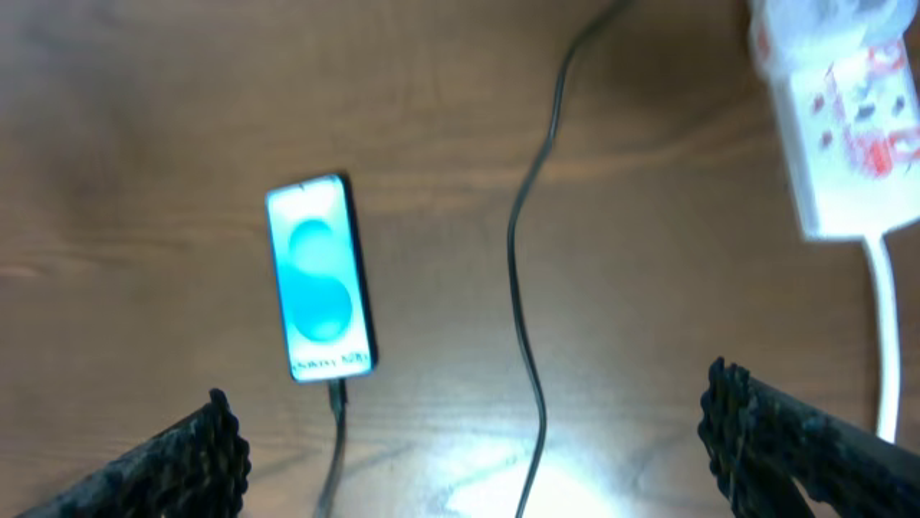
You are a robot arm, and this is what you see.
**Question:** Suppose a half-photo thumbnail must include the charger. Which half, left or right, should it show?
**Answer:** right

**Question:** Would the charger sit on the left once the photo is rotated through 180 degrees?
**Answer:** yes

